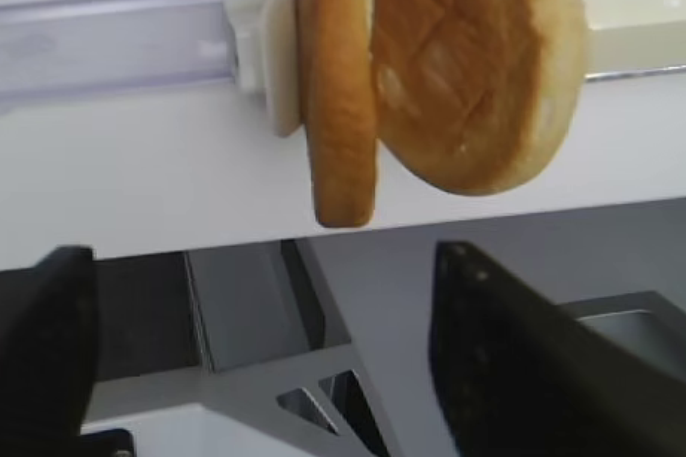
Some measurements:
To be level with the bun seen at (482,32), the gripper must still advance three inches.
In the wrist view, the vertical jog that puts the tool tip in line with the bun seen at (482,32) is one inch up.
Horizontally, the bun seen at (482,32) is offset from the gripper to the right.
